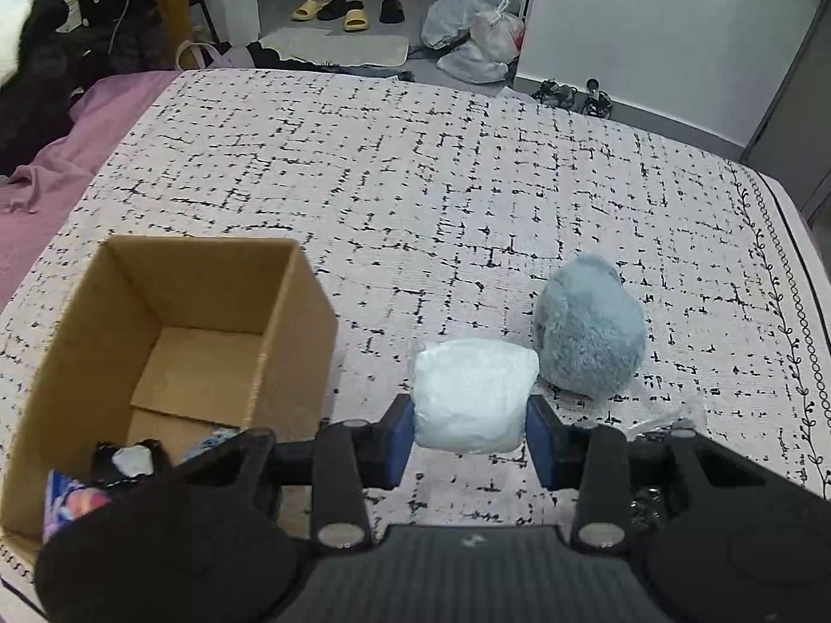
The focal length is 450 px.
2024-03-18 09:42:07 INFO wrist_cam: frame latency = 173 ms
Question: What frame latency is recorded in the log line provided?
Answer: The recorded frame latency is 173 ms.

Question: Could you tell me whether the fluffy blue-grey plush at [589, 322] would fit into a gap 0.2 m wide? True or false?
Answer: True

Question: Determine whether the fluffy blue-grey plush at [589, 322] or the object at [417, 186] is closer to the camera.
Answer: The fluffy blue-grey plush

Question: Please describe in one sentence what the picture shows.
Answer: A black gripper with blue fingertips holds a white item above a white cloth with black markings, with an open cardboard box to the left and a fluffy blue-grey object to the right.

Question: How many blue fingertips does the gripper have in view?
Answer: Two fingertips.

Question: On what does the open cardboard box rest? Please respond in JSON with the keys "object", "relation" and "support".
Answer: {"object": "open cardboard box", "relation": "on", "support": "white cloth with black dashed markings"}

